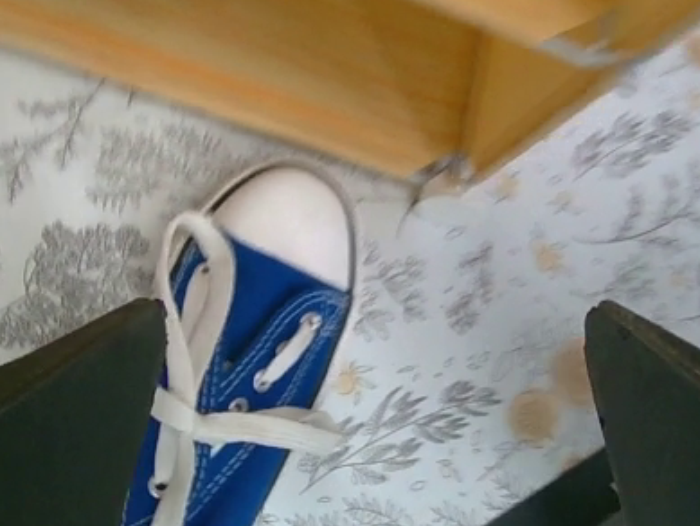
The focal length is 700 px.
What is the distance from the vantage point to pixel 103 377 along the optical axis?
12.2 cm

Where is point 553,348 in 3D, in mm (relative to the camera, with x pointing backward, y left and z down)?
(-381, -112, 47)

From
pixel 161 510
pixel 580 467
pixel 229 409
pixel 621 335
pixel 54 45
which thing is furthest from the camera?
pixel 580 467

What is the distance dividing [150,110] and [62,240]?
76 millimetres

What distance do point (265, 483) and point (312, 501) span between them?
4.6cm

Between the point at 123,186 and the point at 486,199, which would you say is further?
the point at 486,199

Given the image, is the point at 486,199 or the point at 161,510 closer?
the point at 161,510

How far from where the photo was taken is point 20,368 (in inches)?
4.21

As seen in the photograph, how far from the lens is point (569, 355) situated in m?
0.38

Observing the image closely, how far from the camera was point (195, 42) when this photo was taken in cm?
34.7

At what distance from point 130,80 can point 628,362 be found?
0.28m

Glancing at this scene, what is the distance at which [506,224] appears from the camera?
39.1 cm

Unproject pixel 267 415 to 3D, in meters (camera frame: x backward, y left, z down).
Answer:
(-0.280, 0.032, 0.059)

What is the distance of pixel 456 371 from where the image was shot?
0.36 m

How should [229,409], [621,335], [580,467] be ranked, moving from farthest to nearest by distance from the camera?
[580,467], [229,409], [621,335]

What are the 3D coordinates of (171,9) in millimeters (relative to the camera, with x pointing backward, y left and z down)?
(-347, 88, -126)

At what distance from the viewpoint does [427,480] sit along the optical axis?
13.58 inches

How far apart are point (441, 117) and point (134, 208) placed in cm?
16.5

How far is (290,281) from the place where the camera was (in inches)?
11.91

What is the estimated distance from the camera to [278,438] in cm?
27.9

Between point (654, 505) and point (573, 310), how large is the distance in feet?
0.95

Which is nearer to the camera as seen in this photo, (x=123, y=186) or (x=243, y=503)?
(x=243, y=503)

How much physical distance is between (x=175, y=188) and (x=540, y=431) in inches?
8.85
